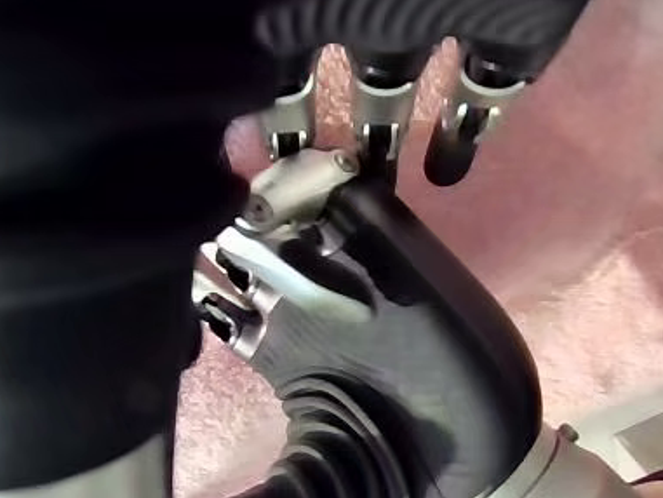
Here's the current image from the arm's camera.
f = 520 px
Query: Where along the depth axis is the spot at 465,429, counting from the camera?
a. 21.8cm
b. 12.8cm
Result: b
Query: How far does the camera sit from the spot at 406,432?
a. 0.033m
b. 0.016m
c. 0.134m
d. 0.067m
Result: c
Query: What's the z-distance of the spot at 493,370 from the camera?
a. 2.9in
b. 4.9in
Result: b
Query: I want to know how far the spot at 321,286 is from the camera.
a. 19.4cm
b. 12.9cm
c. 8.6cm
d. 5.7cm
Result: b
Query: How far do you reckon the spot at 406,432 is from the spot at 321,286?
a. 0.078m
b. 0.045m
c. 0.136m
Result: b
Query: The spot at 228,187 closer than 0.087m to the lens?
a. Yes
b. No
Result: a
